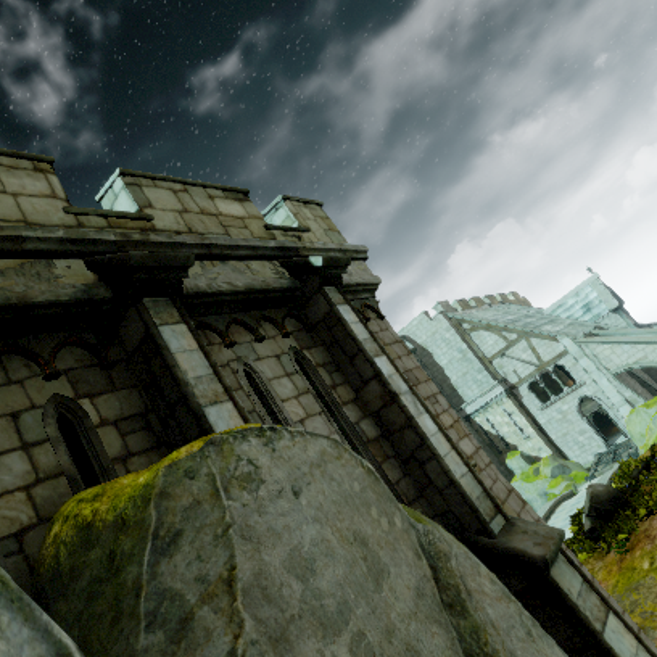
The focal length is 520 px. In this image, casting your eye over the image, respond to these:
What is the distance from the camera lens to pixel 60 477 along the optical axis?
380cm

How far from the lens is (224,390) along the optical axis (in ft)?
15.9

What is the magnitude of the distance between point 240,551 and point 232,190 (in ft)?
21.3

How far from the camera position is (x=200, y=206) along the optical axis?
7110 millimetres

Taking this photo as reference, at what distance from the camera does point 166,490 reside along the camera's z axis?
8.65 ft

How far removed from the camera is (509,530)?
6440mm

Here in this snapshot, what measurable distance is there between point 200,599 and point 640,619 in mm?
13020

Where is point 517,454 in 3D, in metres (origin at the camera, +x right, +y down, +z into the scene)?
(11.67, 7.86, 32.94)

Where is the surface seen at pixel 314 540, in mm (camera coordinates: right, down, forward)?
(-80, 1141, 2785)

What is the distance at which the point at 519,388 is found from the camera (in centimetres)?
3606

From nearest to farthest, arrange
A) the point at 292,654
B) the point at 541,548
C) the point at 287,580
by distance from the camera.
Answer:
the point at 292,654 < the point at 287,580 < the point at 541,548

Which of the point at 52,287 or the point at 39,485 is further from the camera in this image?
the point at 52,287

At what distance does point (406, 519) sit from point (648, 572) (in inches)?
491

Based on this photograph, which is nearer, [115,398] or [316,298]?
[115,398]

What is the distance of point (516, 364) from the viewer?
3600 centimetres

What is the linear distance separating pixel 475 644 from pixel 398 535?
2.41 ft

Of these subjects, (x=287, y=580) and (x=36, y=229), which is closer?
(x=287, y=580)

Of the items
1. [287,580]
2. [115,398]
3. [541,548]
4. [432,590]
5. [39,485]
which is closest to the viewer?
[287,580]

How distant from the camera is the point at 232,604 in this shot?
235 cm

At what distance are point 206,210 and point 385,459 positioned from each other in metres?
4.17

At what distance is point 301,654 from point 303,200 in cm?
814

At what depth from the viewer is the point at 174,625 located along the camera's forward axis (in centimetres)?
232

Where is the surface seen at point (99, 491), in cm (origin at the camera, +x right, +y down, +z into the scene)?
(-139, 99, 303)
